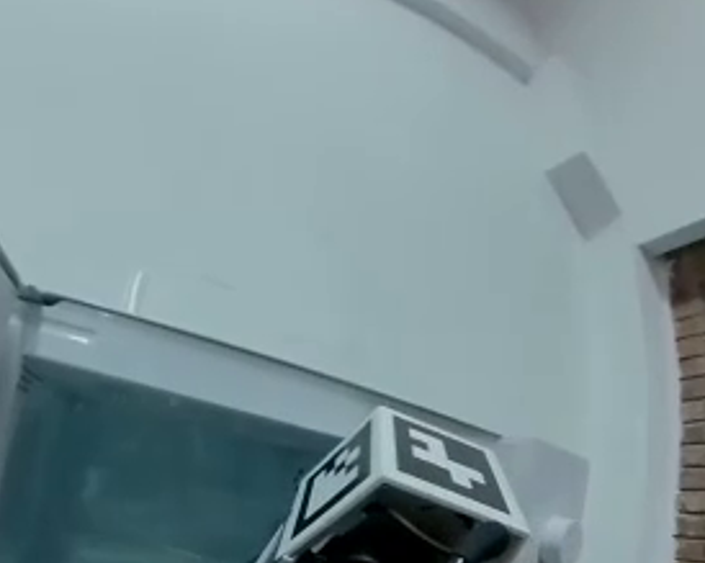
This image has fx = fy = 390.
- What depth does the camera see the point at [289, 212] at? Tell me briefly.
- 70.2 cm.
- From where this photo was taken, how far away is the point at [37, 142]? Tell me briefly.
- Roughly 52.5 cm.
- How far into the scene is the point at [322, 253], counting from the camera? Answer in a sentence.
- The depth is 70.1 cm.
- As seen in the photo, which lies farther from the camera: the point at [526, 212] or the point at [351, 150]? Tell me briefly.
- The point at [526, 212], I'd say.
